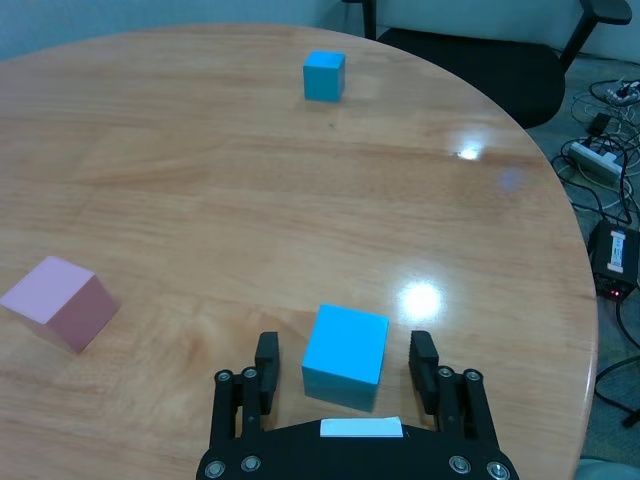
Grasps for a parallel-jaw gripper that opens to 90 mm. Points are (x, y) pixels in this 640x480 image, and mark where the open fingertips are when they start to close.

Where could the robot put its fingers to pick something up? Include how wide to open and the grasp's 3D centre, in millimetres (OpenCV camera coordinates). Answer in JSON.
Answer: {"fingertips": [[289, 350], [405, 382]], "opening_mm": 53, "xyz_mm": [13, 54, 173]}

